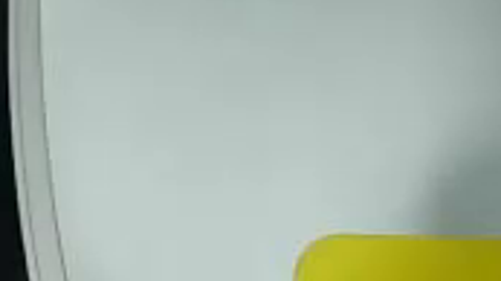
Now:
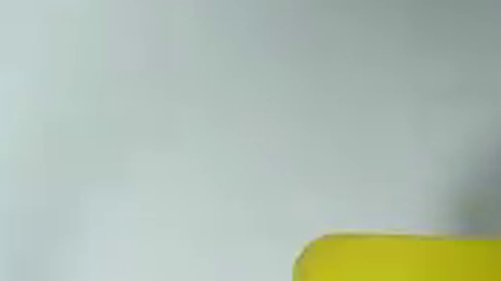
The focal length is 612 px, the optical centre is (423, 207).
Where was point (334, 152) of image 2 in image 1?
out of view
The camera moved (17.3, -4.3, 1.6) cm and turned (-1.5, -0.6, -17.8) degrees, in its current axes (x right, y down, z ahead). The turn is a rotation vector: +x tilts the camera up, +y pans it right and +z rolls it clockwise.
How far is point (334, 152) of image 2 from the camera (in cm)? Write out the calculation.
In image 1: out of view, so can't triangulate
Depth ≈ 19.1 cm
